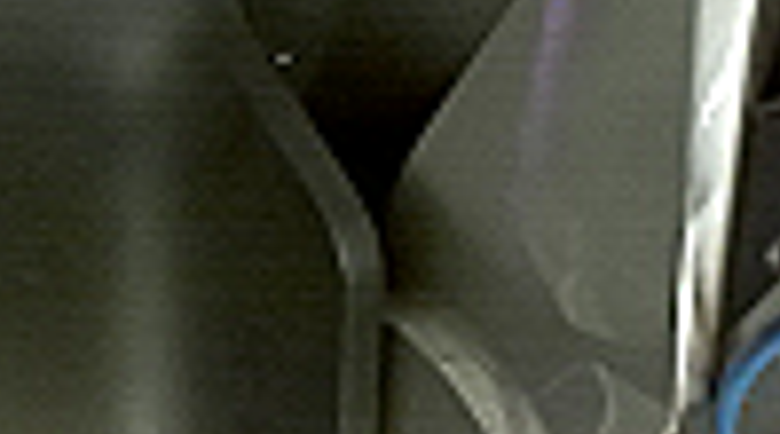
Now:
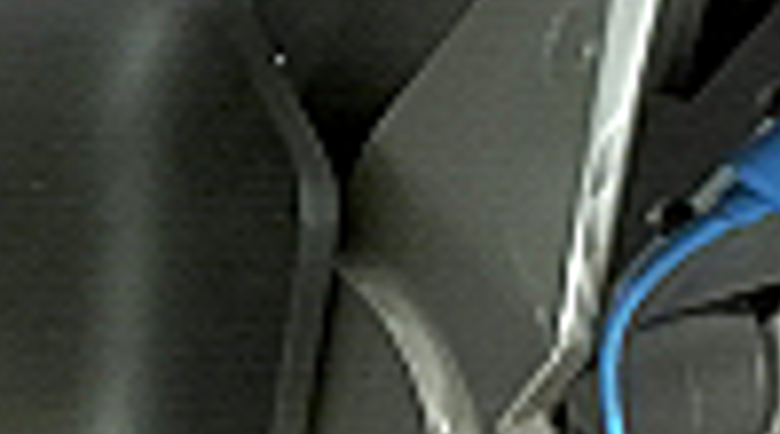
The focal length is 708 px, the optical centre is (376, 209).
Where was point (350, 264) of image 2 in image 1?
[400, 310]
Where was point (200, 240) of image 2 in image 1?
[227, 304]
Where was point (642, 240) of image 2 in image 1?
[765, 284]
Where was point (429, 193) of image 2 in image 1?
[486, 228]
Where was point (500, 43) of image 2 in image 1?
[557, 45]
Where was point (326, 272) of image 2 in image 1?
[377, 326]
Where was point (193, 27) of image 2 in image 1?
[181, 56]
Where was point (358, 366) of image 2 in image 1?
[424, 425]
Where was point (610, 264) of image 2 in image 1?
[723, 306]
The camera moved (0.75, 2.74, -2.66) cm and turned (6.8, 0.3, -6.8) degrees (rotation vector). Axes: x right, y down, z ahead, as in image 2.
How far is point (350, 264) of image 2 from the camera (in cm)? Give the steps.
Match in image 1: (400, 310)
Lens distortion: small
Without the rotation = (400, 310) rotated by (-6.8, -0.3, 6.8) degrees = (379, 399)
Shift in y = 399 - 264 = 135 px
Pixels from centre = 399 - 209 = 190 px
Depth = (focal length * move down - pixels from centre * move ahead) / shift = (708 * 2.74 - 190 * (-2.66)) / 135 = (1939.92 - (-505.4)) / 135 = 2445.32 / 135 = 18.1 cm
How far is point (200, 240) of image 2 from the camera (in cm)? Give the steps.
Match in image 1: (227, 304)
Lens distortion: small
Without the rotation = (227, 304) rotated by (-6.8, -0.3, 6.8) degrees = (204, 372)
Shift in y = 372 - 240 = 132 px
Pixels from centre = 372 - 209 = 163 px
Depth = (focal length * move down - pixels from centre * move ahead) / shift = (708 * 2.74 - 163 * (-2.66)) / 132 = (1939.92 - (-433.58)) / 132 = 2373.5 / 132 = 18.0 cm
